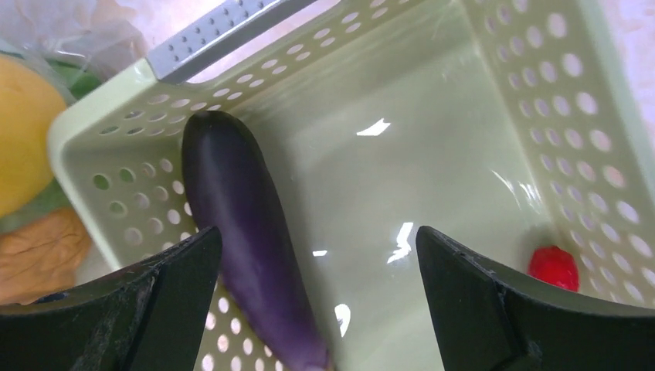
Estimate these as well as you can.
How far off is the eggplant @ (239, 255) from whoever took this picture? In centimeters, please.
about 17.9 centimeters
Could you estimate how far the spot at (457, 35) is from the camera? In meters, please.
about 0.181 meters
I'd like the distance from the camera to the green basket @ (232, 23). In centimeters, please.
about 11.8 centimeters
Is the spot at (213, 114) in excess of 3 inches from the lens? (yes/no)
yes
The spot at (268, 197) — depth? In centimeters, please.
about 18.1 centimeters
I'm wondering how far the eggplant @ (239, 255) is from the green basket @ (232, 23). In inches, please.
about 4.4 inches
